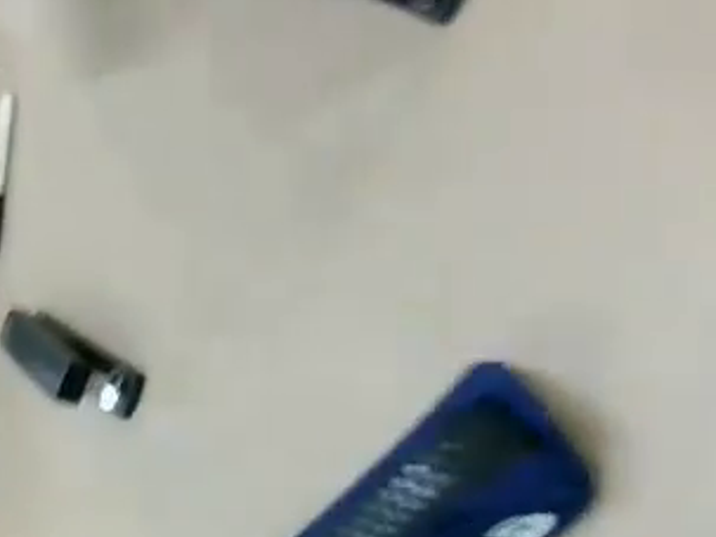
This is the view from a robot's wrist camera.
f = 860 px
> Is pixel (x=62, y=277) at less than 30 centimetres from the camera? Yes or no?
no
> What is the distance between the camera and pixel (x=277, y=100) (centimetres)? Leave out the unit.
51.8
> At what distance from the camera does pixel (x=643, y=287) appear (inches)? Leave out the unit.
15.2
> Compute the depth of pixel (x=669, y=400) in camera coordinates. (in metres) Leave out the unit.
0.368
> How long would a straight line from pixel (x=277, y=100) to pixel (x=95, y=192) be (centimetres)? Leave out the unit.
15.9
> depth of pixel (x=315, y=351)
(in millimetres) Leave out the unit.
468
